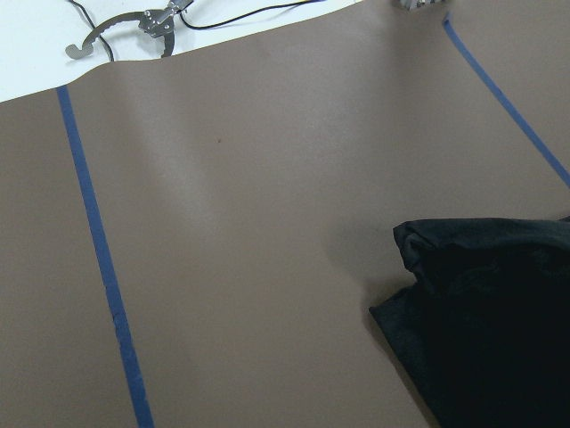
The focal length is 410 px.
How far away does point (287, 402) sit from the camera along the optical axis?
287mm

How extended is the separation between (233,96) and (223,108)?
0.017 metres

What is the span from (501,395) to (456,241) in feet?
0.366

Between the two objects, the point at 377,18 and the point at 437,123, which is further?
the point at 377,18

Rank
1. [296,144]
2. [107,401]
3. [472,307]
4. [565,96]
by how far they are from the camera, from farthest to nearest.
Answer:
[565,96], [296,144], [472,307], [107,401]

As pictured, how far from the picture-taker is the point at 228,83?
40.9cm

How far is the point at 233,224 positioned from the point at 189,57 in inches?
7.57

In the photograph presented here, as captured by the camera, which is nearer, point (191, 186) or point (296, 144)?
point (191, 186)

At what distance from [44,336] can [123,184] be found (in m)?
0.133

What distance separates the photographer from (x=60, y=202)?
0.346m

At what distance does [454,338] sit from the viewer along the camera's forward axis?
304mm

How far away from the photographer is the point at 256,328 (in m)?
0.308

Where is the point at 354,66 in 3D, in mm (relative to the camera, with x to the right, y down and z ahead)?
(70, -153, 424)

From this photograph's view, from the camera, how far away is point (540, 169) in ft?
1.243

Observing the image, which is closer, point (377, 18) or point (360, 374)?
point (360, 374)

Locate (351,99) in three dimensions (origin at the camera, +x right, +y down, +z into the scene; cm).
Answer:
(6.5, -11.5, 40.6)

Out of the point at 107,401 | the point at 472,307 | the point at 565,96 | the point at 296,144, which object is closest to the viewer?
the point at 107,401

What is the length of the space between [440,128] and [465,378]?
0.733 feet

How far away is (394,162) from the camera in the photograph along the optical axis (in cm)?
37.6

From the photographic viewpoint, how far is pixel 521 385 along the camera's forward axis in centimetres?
29.0

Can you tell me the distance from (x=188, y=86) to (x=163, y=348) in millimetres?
245

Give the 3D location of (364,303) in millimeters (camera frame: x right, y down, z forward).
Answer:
(61, 67, 319)

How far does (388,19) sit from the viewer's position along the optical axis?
45.5 cm
